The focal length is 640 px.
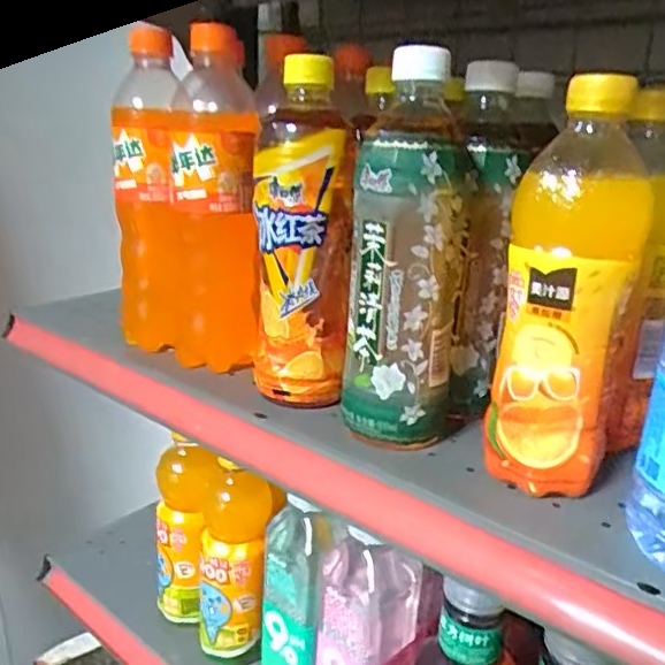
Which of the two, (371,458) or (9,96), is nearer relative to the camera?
(371,458)

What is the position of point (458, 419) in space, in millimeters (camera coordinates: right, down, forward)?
(82, 57, 422)

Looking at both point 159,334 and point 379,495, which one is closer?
point 379,495

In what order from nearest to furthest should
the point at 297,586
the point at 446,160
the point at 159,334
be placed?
the point at 446,160 < the point at 297,586 < the point at 159,334

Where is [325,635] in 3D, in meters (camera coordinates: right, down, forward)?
(-0.005, 0.218, 0.463)

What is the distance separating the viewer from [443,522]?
13.05 inches

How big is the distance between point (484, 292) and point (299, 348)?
122mm

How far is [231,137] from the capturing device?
43.8 cm

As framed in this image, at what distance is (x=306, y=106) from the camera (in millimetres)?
398

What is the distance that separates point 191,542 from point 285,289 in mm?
292

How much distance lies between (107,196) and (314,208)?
0.798 ft

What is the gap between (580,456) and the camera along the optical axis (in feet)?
1.060

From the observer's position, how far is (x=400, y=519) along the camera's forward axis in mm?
343

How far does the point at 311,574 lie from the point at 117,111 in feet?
1.237

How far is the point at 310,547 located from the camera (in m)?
0.465

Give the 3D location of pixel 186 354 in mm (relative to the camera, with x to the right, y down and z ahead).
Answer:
(-117, 18, 518)

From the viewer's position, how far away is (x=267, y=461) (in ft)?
1.304

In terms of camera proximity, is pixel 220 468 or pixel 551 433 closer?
pixel 551 433

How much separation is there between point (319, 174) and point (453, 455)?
7.22 inches

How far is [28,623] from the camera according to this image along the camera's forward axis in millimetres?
904

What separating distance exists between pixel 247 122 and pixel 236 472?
11.00 inches

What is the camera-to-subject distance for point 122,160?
1.616ft

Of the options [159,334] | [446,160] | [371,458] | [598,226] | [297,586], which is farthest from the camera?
[159,334]
